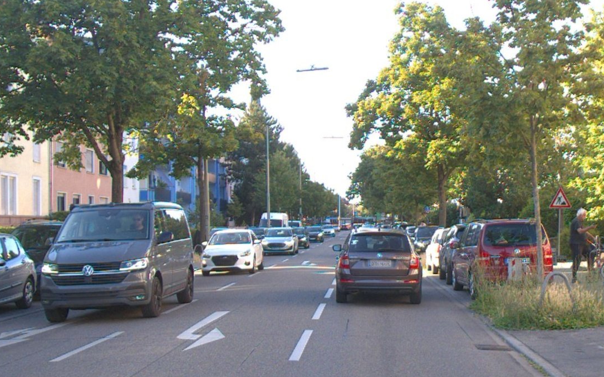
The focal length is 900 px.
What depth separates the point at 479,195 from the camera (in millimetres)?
57117

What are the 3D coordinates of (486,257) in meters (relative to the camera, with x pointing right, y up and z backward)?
(3.83, -1.36, -18.36)

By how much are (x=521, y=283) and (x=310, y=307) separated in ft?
14.6

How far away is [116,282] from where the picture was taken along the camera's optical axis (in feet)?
50.6

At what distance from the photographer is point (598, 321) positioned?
1330 cm

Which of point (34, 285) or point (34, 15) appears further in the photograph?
point (34, 15)

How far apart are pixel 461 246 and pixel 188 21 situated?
29.9ft

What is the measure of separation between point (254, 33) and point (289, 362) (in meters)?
18.5

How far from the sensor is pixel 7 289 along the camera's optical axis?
57.8 feet

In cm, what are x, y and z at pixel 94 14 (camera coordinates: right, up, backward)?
(-494, 397, -2227)

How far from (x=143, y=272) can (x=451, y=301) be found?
658 cm

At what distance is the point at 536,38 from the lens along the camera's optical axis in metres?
14.0

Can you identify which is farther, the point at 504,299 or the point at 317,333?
the point at 504,299

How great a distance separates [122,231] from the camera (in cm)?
1775

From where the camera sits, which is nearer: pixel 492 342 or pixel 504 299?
pixel 492 342

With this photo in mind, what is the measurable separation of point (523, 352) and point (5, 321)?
9.82 m

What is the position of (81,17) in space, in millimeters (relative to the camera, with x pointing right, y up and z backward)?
(-5412, 4023, -22929)

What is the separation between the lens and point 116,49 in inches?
905

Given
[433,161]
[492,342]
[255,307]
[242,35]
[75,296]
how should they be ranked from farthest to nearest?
1. [433,161]
2. [242,35]
3. [255,307]
4. [75,296]
5. [492,342]

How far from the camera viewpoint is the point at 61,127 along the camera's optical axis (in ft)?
87.0

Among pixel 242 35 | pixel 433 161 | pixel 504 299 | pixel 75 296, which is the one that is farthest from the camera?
pixel 433 161

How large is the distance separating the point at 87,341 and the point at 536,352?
603 centimetres

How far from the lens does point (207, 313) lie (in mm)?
15787
